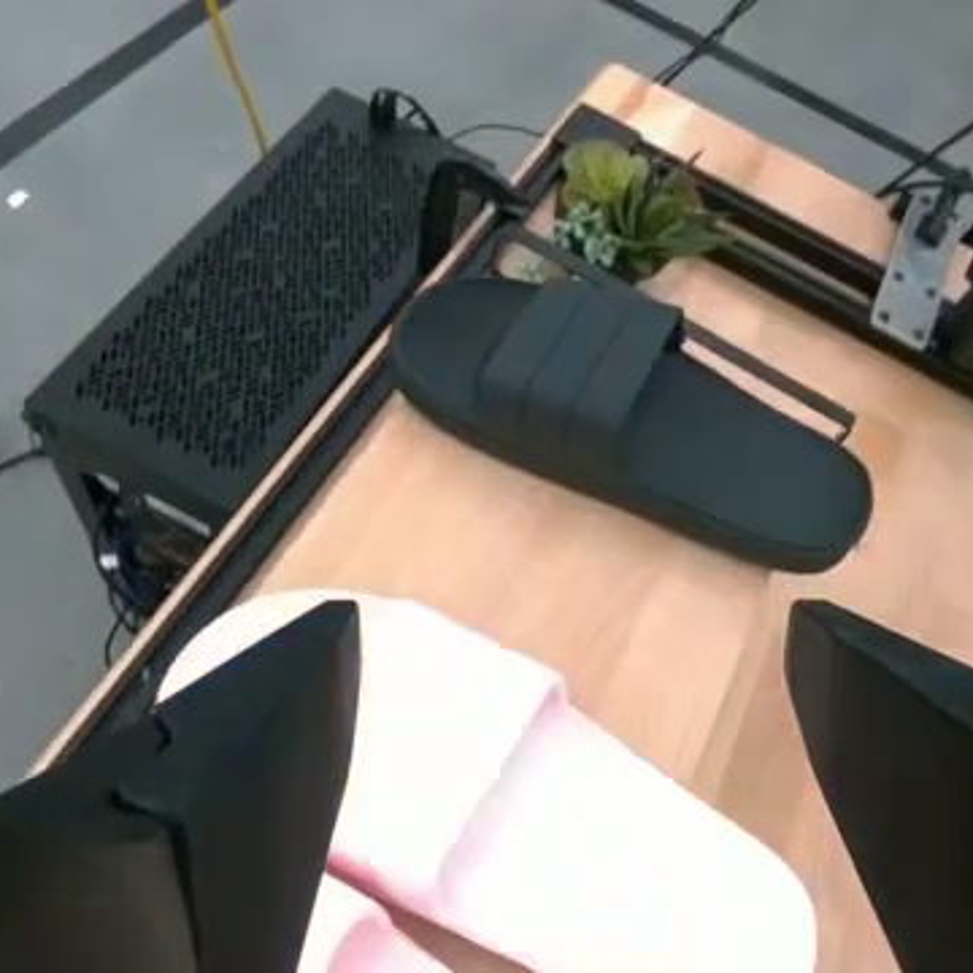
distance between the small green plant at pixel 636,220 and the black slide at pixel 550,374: 0.28 meters
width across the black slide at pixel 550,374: 0.09 meters
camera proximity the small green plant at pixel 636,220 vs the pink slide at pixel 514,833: the pink slide
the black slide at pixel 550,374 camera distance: 0.38 meters
